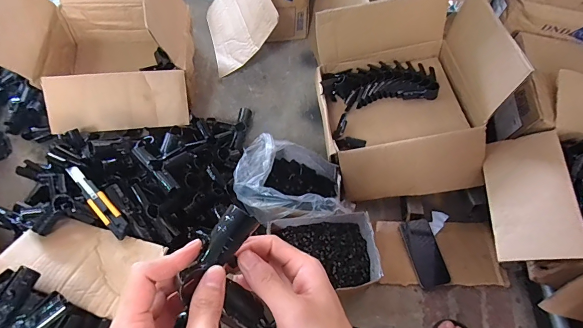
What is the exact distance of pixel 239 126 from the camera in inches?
34.82

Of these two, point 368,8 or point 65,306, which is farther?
point 368,8

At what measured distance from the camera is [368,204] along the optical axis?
2.731ft

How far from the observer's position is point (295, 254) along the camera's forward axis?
0.298m

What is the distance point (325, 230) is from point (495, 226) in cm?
32.3

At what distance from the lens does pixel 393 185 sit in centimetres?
77.3

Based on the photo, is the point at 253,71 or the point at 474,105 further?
the point at 253,71

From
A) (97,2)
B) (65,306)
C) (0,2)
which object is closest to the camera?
(65,306)

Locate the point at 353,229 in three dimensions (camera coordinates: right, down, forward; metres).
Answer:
(0.133, 0.142, 0.741)

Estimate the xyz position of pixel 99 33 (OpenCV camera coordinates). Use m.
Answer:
(-0.561, -0.381, 1.006)

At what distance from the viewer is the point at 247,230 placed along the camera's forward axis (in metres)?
0.279

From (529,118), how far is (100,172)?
905mm

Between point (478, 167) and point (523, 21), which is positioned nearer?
point (478, 167)

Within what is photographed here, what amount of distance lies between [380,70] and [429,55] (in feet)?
0.441

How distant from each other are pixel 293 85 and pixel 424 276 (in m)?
0.619

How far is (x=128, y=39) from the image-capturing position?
104.9 cm

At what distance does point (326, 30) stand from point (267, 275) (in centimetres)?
67.6

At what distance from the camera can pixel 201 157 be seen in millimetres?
747

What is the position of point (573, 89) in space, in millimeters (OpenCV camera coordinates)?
(653, -173, 797)

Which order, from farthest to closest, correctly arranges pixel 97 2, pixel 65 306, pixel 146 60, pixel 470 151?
pixel 146 60 > pixel 97 2 > pixel 470 151 > pixel 65 306

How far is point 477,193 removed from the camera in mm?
740

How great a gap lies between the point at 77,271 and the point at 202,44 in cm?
77.1

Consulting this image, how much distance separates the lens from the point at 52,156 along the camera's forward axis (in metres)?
0.679
